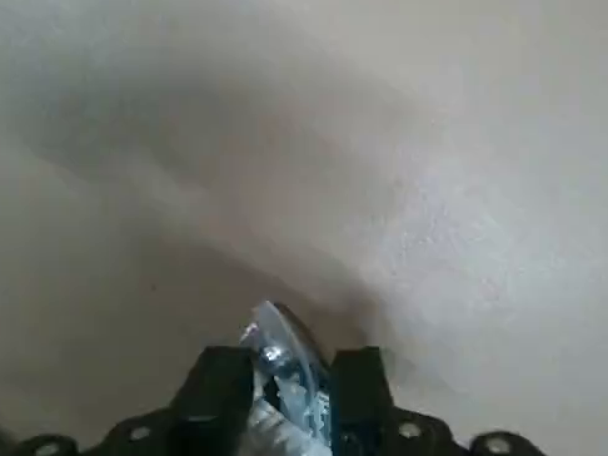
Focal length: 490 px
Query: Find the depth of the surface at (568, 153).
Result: 16.4 cm
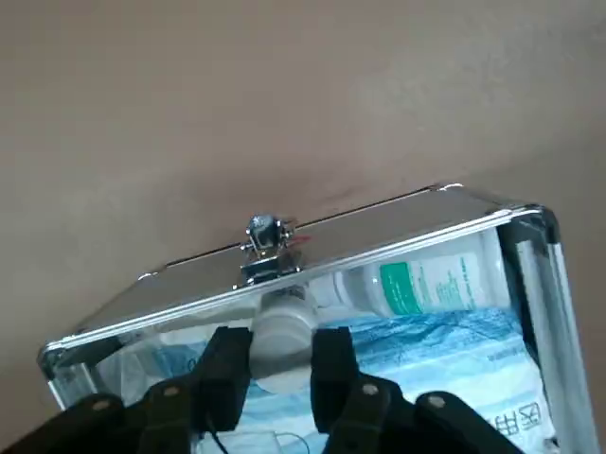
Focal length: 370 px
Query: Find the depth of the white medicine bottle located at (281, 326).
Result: 13.5 cm
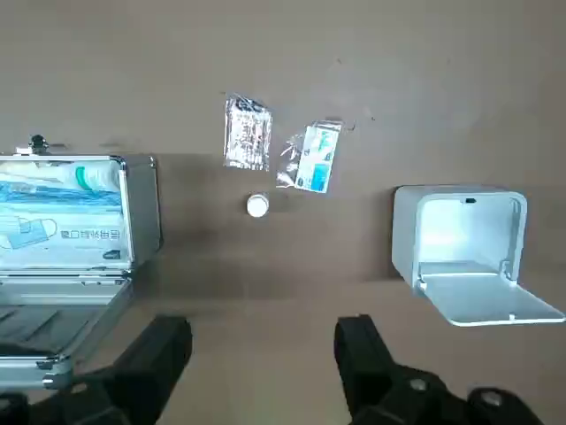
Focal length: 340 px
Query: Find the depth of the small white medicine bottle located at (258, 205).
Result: 50.7 cm
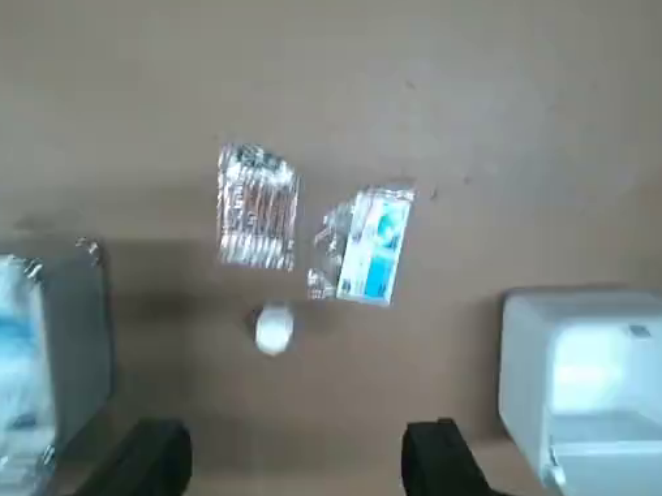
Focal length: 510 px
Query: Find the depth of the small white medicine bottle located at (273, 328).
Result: 44.0 cm
